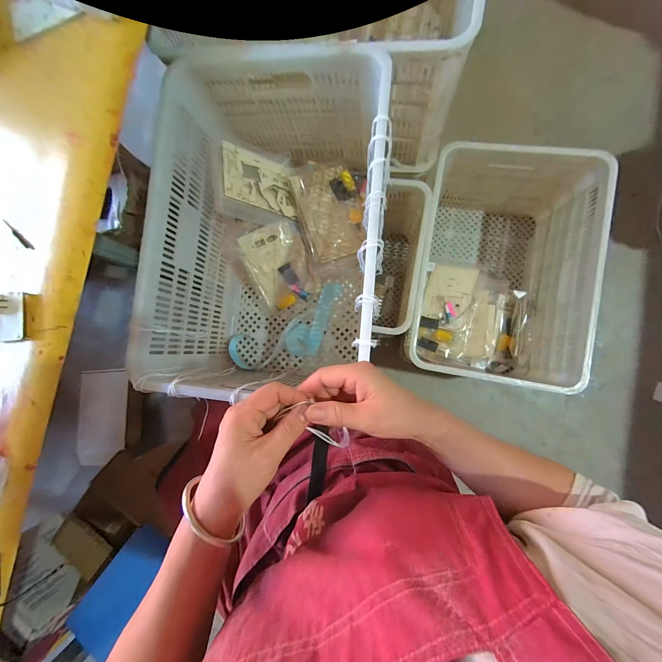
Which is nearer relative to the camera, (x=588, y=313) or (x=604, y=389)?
(x=588, y=313)

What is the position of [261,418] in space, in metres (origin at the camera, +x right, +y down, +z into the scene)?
(-0.069, 0.086, 0.282)

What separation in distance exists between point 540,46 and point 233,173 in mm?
989

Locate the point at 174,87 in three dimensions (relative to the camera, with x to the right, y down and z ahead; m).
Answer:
(-0.298, -0.463, 0.543)

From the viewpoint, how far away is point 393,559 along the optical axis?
20.1 centimetres

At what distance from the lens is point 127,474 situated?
0.89m

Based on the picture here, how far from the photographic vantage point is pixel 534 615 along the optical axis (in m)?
0.16

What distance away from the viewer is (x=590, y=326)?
695 millimetres

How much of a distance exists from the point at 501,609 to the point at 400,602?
0.190ft

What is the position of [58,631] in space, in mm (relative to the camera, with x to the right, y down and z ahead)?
(-774, 852, 809)

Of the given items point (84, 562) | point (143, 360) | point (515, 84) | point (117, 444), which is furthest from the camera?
point (117, 444)

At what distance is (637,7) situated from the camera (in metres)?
0.96

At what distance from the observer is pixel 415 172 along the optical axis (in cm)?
78.9

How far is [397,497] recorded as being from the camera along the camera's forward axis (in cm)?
26.2

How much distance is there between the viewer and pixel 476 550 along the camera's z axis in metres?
0.20

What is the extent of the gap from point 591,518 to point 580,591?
0.09m

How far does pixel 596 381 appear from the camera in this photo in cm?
95.0

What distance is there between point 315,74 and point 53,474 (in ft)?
4.86

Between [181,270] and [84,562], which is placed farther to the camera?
[84,562]

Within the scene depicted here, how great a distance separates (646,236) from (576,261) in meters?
0.55

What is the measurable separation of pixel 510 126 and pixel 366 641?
1.38 m

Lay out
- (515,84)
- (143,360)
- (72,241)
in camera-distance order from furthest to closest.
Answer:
(515,84) → (143,360) → (72,241)

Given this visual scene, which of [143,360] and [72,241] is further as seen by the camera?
[143,360]
